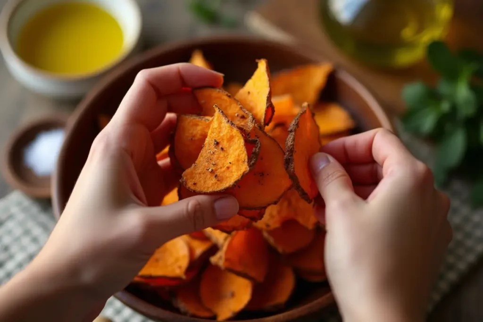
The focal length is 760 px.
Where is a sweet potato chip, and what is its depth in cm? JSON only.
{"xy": [302, 153], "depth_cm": 51.6}
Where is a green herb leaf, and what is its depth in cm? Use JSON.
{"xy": [451, 149], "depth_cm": 66.7}
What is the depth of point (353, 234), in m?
0.472
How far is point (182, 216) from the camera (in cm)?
46.4
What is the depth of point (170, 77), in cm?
55.1
